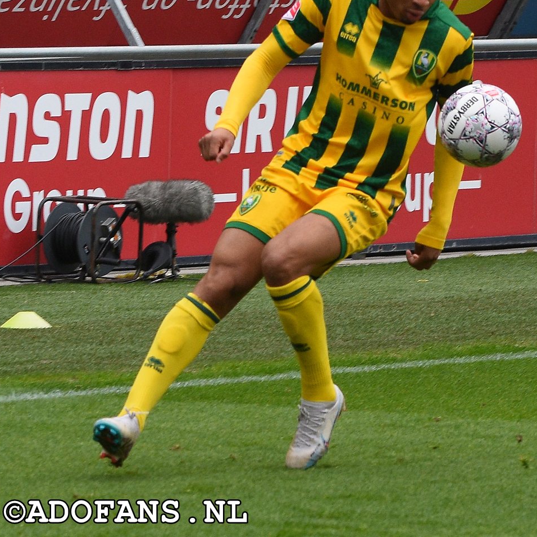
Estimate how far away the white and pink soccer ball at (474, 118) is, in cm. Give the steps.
Opposite edges: (478, 80), (478, 167)
Physical size ≈ 29.8 cm
Apparent size = 167 - 80 = 87 px
Focal length ≈ 3370 px
Distance = focal length · physical size / apparent size = 3370 · 29.8 / 87 = 1154.3 cm
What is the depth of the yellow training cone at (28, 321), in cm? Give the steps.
Opposite edges: (1, 324), (51, 324)
Physical size ≈ 24.2 cm
Apparent size = 51 - 1 = 50 px
Distance = focal length · physical size / apparent size = 3370 · 24.2 / 50 = 1631.1 cm
